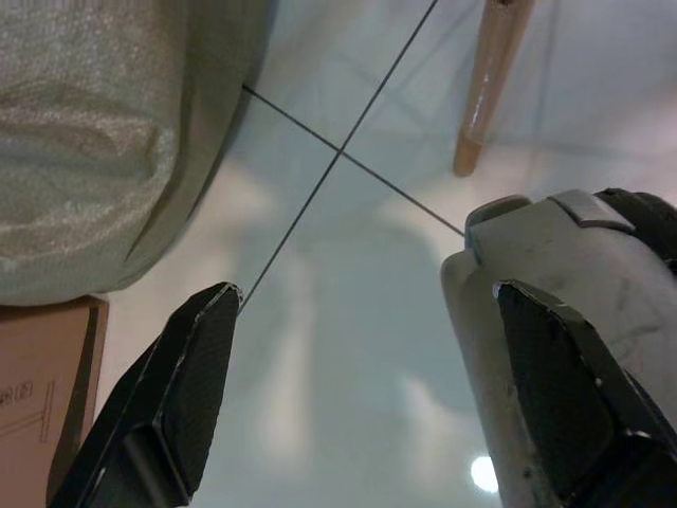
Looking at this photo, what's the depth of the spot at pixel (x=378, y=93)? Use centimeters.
Seen from the camera, the spot at pixel (x=378, y=93) lies at a depth of 44.0 centimeters.
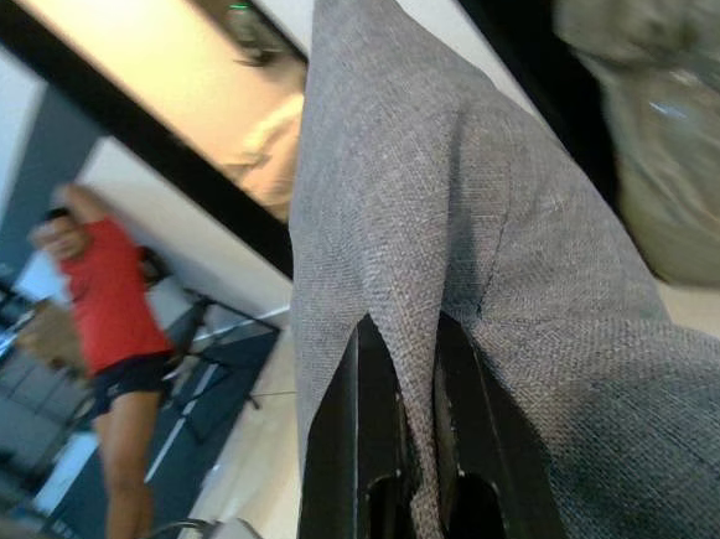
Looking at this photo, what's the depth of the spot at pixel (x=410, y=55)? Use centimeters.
Seen from the camera, the spot at pixel (x=410, y=55) lies at a depth of 13.5 centimeters.
